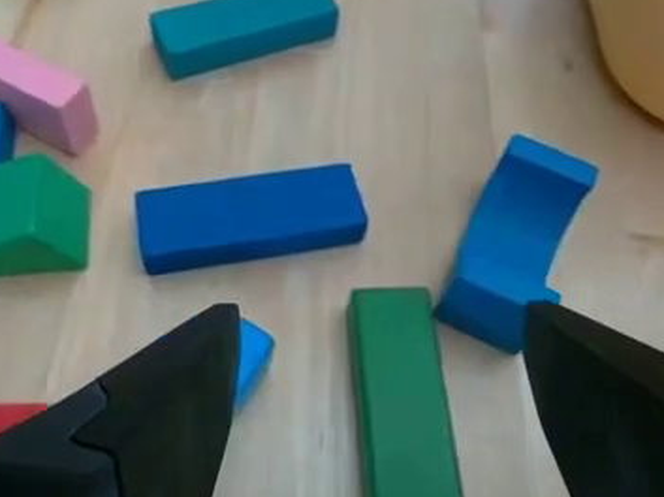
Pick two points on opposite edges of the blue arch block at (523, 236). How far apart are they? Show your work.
Actual size ≈ 6.4 cm
Edges: (481, 337), (559, 151)
Apparent size = sqrt((559 - 481)^2 + (337 - 151)^2) = 202 px
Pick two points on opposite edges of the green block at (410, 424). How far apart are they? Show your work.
Actual size ≈ 2.4 cm
Edges: (360, 433), (449, 418)
Apparent size = sqrt((449 - 360)^2 + (433 - 418)^2) = 90 px
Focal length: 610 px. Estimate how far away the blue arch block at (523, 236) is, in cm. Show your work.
Depth = focal length * actual size / apparent size = 610 * 6.4 / 202 = 19.3 cm
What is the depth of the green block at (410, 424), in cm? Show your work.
Depth = focal length * actual size / apparent size = 610 * 2.4 / 90 = 16.3 cm
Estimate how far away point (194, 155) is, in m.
0.217
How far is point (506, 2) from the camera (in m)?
0.279
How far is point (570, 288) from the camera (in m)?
0.204
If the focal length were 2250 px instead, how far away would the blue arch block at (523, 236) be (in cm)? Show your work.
Depth = focal length * actual size / apparent size = 2250 * 6.4 / 202 = 71.3 cm
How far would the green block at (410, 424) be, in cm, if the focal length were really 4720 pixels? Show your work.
Depth = focal length * actual size / apparent size = 4720 * 2.4 / 90 = 125.9 cm
